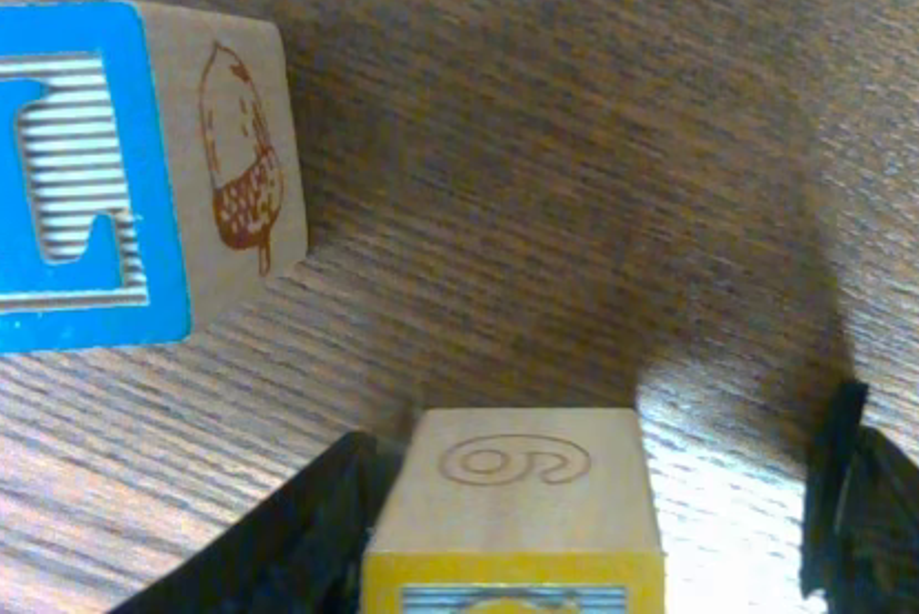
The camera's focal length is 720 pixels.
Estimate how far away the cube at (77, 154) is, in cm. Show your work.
Physical size ≈ 2.9 cm
Opposite edges: (68, 5), (89, 344)
Size in pixels = √((89 - 68)² + (344 - 5)²) = 340 px
Distance from the camera = focal length · physical size / size in pixels = 720 · 2.9 / 340 = 6.1 cm
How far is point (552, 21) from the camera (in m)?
0.090
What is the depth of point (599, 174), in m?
0.094
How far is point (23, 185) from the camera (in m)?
0.061
